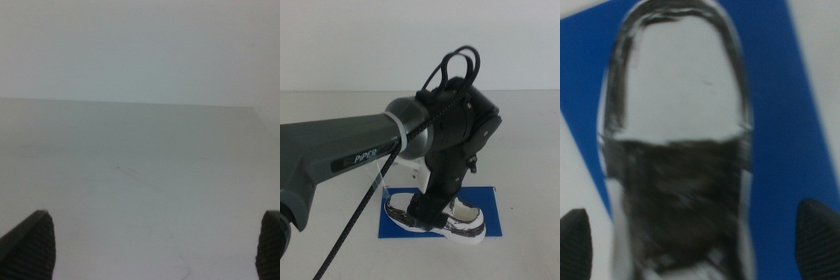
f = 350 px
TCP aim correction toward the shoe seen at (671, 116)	0.4 inches left / 1.6 inches up.
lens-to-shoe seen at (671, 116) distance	3.8 inches.
